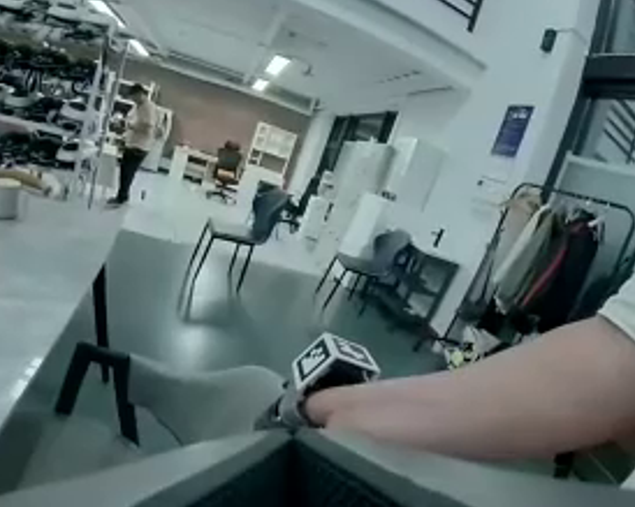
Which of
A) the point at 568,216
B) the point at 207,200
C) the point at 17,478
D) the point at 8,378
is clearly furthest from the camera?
the point at 207,200

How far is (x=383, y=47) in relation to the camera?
111.78 inches

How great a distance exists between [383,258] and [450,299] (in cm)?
64.9

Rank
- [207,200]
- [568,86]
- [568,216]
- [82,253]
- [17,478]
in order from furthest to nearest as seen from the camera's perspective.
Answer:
[207,200] > [568,86] > [568,216] > [82,253] > [17,478]

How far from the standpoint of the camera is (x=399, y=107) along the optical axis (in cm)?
434.6

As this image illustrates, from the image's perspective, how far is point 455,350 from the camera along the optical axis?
2.235 m

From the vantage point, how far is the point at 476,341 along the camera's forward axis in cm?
215.3

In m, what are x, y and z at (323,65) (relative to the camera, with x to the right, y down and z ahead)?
(0.098, -2.495, 4.346)

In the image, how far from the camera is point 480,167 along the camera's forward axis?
9.157 feet

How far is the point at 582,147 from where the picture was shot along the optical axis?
230.1cm

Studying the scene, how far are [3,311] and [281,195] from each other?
2070mm

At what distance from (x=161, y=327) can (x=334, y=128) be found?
154.21 inches

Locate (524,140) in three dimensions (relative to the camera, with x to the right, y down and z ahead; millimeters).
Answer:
(1579, -863, 2414)

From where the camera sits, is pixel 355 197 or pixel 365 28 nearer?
pixel 365 28

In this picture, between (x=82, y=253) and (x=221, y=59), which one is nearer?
(x=82, y=253)

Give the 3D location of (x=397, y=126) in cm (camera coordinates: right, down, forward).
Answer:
(102.6, -162.6, 430.0)

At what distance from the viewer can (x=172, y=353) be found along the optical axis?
157.8 centimetres

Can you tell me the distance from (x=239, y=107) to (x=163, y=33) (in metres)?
1.564

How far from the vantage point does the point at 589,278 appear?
1732 millimetres

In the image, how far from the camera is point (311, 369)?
0.378m

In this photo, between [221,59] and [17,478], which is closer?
[17,478]

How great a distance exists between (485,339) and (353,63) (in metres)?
3.679

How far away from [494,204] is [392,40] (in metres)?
1.600
